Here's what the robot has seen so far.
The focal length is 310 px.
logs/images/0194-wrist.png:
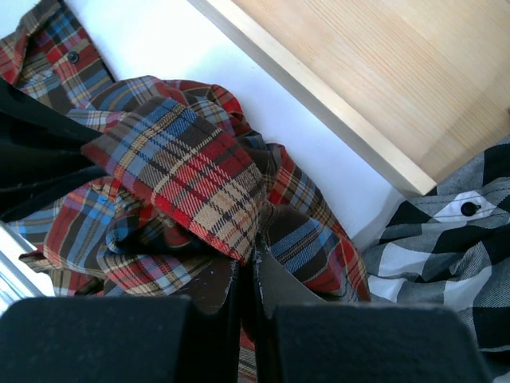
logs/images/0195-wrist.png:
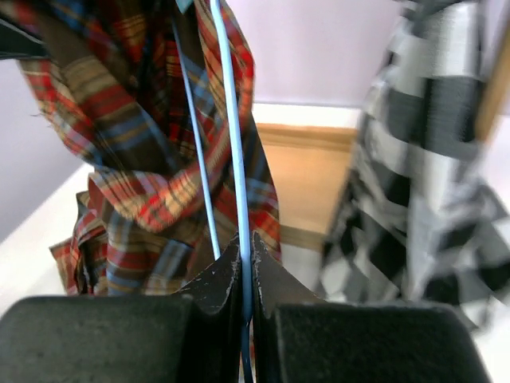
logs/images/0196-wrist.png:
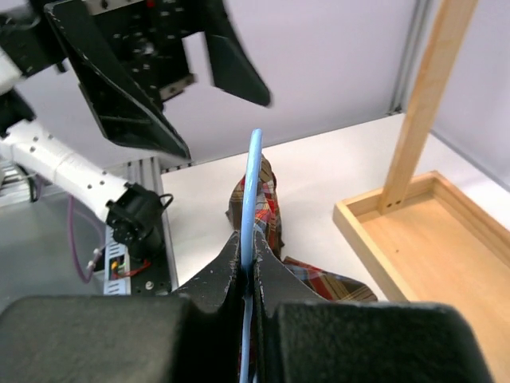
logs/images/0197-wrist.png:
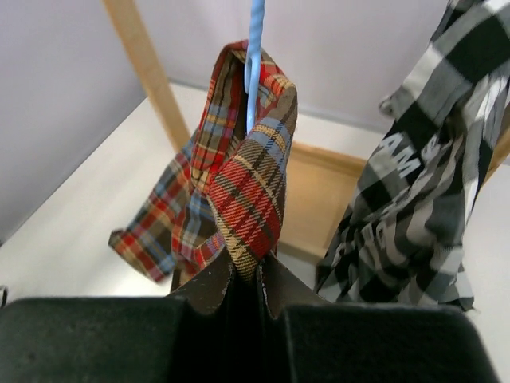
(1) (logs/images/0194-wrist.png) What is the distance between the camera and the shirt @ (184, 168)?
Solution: approximately 11.9 centimetres
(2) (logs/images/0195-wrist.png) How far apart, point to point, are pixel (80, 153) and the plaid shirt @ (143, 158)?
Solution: approximately 4.8 centimetres
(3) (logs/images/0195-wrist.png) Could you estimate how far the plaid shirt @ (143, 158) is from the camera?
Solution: approximately 26.7 centimetres
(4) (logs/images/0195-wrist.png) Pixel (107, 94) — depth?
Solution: approximately 24.3 centimetres
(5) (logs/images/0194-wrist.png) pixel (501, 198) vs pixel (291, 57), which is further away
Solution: pixel (291, 57)
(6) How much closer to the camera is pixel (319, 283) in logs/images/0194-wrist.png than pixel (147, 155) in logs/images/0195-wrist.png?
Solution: 7.3 centimetres
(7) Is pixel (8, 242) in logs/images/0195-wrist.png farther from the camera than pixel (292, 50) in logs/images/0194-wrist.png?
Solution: yes
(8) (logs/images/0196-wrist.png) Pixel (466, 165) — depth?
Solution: approximately 72.9 centimetres
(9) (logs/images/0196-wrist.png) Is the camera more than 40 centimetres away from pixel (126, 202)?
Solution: yes
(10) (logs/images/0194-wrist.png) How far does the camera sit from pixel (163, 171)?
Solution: approximately 11.7 centimetres
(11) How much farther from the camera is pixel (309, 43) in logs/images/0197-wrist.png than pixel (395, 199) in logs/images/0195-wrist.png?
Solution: 43.5 centimetres
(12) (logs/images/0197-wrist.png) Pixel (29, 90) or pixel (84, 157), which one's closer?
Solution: pixel (29, 90)
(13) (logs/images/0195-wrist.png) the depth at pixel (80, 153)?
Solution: approximately 24.1 centimetres
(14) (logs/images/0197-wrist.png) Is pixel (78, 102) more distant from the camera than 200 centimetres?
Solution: no
